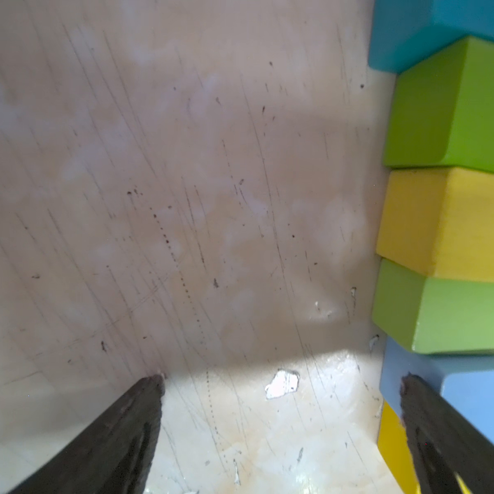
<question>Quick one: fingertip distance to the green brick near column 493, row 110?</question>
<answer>approx 102 millimetres</answer>
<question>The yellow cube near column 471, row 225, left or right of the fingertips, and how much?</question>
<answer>That's 55 millimetres to the right.</answer>
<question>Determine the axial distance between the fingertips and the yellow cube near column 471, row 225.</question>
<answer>About 8 millimetres.</answer>
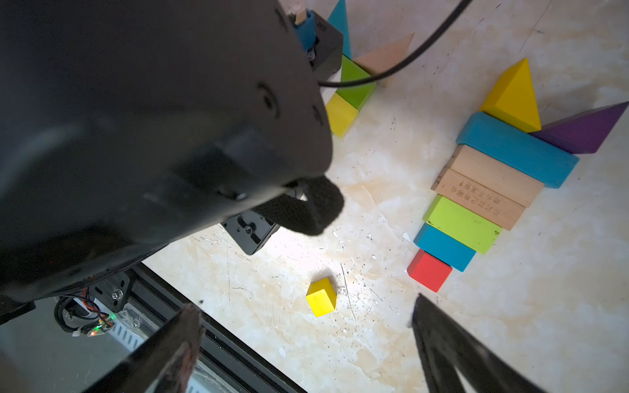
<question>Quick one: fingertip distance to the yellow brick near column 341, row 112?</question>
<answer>approx 177 millimetres</answer>
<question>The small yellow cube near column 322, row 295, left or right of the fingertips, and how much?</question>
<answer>That's 15 millimetres to the right.</answer>
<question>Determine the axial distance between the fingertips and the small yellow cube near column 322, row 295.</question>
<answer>About 108 millimetres.</answer>
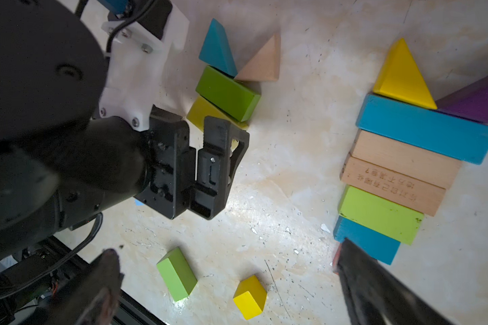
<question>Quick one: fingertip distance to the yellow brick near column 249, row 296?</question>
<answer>approx 198 millimetres</answer>
